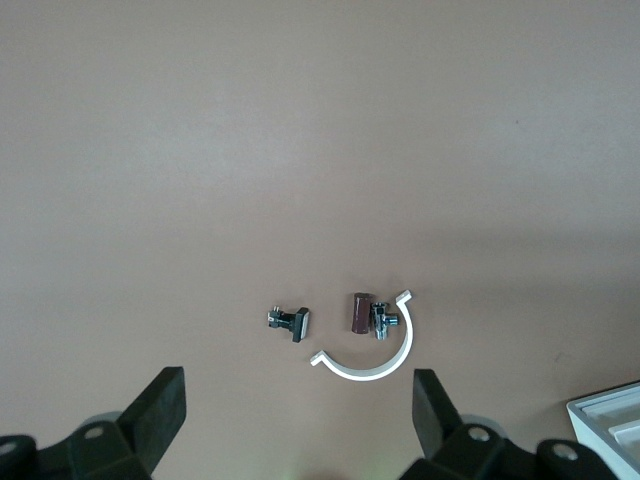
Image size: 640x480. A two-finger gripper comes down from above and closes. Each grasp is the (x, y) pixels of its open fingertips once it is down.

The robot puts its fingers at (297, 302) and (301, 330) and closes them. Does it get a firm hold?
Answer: No

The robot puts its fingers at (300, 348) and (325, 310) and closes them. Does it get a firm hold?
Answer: No

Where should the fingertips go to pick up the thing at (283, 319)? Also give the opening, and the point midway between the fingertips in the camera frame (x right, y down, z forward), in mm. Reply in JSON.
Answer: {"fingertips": [[293, 301], [298, 345]], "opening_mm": 77, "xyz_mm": [-45, 131, 641]}

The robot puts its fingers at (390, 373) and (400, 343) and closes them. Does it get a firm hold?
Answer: No

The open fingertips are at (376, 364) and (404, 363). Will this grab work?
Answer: No

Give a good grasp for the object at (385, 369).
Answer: [[380, 355], [400, 372]]

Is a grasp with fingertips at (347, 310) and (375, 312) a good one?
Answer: Yes

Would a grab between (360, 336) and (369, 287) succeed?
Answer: Yes

